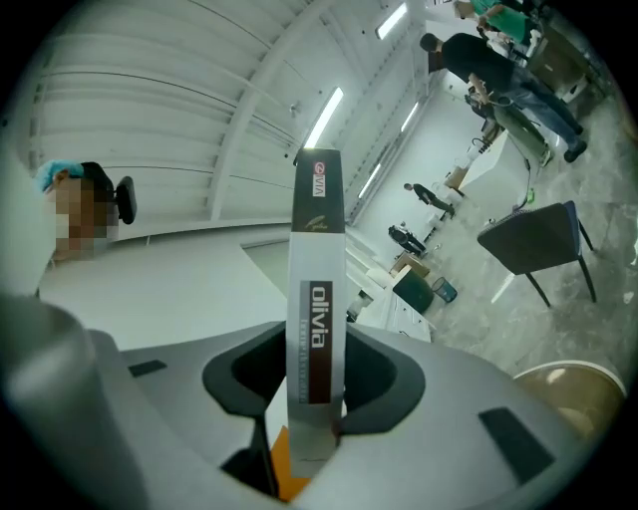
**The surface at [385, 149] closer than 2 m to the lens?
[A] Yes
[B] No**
[B] No

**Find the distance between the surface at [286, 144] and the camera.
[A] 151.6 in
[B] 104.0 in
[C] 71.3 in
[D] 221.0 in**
[C] 71.3 in

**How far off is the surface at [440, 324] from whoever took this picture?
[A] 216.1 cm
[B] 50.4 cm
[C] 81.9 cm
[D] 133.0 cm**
[D] 133.0 cm

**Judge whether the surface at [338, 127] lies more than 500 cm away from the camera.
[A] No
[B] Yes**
[A] No

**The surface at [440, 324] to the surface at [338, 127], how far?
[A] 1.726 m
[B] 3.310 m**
[B] 3.310 m

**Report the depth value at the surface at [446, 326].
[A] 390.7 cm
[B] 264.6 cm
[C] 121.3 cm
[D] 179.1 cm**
[C] 121.3 cm

